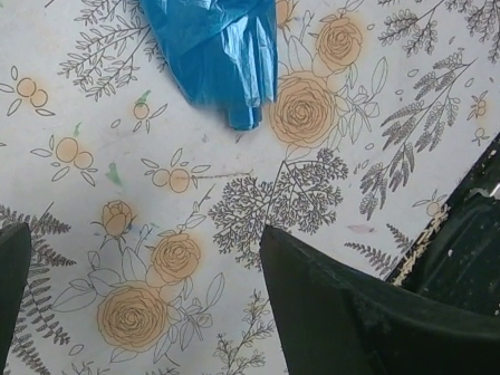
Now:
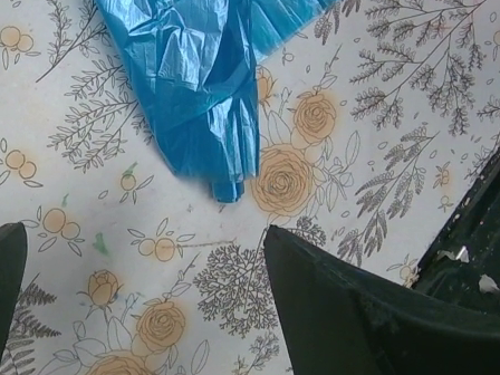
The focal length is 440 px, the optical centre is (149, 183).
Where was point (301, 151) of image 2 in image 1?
[323, 79]
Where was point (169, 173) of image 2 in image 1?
[183, 102]
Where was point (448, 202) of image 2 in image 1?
[483, 135]
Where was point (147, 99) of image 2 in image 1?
[159, 21]
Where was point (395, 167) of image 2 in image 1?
[426, 97]
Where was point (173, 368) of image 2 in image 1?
[188, 300]
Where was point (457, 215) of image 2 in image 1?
[493, 151]
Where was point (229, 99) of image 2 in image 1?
[244, 18]
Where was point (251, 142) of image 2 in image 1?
[269, 64]
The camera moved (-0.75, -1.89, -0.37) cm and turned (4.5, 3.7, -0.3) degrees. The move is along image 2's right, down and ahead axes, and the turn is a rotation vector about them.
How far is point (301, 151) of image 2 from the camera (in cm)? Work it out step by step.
Same point in image 1: (323, 79)
Lens distortion: small
With the camera's turn undone = (323, 79) rotated by (-4.5, -3.7, 0.3) degrees = (289, 118)
Disparity in y = 118 − 151 = -33 px
Pixels from centre = 118 − 183 = -65 px
Depth = (focal length × move down − pixels from centre × move ahead) / disparity = (440 × (-1.89) − (-65) × (-0.37)) / (-33) = (-831.6 − 24.05) / (-33) = -855.65 / (-33) = 25.9 cm
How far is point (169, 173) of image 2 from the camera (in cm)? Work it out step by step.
Same point in image 1: (183, 102)
Lens distortion: small
With the camera's turn undone = (183, 102) rotated by (-4.5, -3.7, 0.3) degrees = (155, 138)
Disparity in y = 138 − 173 = -35 px
Pixels from centre = 138 − 183 = -45 px
Depth = (focal length × move down − pixels from centre × move ahead) / disparity = (440 × (-1.89) − (-45) × (-0.37)) / (-35) = (-831.6 − 16.65) / (-35) = -848.25 / (-35) = 24.2 cm
